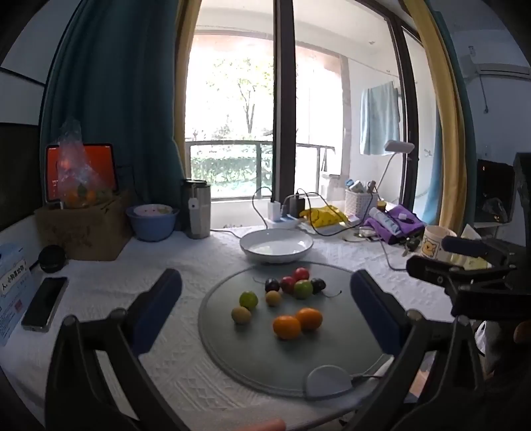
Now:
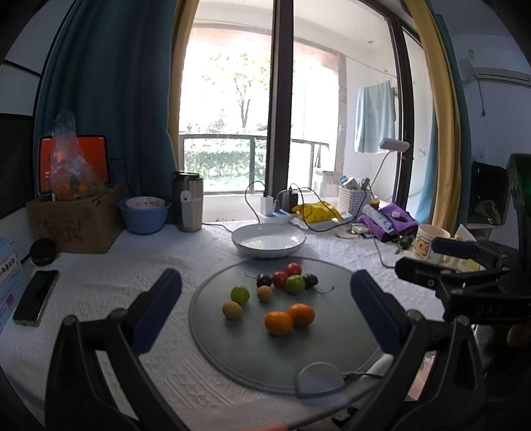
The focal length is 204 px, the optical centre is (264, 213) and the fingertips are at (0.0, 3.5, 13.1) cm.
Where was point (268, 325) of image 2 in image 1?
[277, 329]
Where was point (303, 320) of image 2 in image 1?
[311, 324]
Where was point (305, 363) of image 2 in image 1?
[313, 366]
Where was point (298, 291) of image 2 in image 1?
[307, 295]
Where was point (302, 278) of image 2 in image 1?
[310, 283]
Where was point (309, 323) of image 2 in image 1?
[317, 326]
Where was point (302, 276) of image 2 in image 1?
[310, 281]
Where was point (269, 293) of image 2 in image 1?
[277, 298]
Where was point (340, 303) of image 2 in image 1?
[347, 306]
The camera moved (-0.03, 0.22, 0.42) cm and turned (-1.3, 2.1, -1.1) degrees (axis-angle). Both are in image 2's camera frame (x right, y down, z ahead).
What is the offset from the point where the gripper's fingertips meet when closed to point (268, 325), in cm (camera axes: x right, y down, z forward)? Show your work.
Same point in image 1: (277, 329)
Lens distortion: too large to triangulate
Depth by eye ≈ 22.6 cm
Right of the camera ≈ 0.6 cm
Down from the camera ≈ 13.9 cm
Offset = (right, down, depth) - fingertips = (0.6, 13.9, 22.6) - (0.0, 3.5, 13.1) = (0.6, 10.4, 9.5) cm
Is that point where the fingertips would close? no
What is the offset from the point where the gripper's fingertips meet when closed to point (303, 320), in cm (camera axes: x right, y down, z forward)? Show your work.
Same point in image 1: (311, 324)
Lens distortion: too large to triangulate
Depth by eye ≈ 23.8 cm
Right of the camera ≈ 5.1 cm
Down from the camera ≈ 14.0 cm
Offset = (right, down, depth) - fingertips = (5.1, 14.0, 23.8) - (0.0, 3.5, 13.1) = (5.1, 10.5, 10.7) cm
Is that point where the fingertips would close? no
